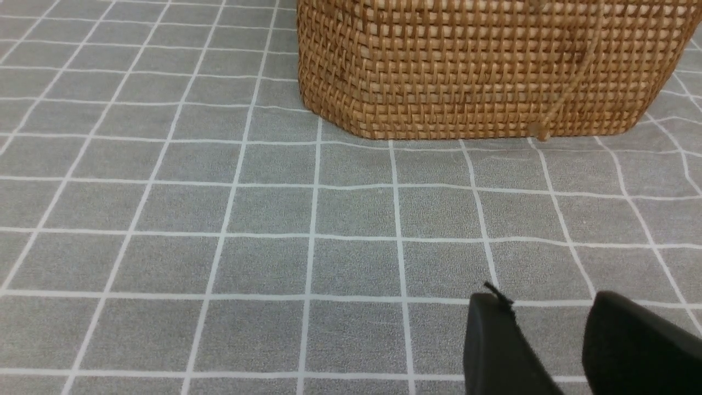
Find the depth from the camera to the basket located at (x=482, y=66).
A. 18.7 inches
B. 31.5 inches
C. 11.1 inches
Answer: C.
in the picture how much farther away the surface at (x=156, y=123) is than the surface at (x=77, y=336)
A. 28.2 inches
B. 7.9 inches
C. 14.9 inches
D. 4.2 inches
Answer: D.
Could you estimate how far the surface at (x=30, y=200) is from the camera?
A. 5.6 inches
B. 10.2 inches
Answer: B.
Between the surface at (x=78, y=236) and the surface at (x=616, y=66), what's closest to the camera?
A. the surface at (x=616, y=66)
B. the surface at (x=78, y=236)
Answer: B.
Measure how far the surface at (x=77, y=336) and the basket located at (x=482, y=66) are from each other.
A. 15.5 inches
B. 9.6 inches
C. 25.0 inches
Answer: B.
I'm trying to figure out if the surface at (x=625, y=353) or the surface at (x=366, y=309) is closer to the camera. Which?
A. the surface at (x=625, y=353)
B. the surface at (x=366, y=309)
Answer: A.
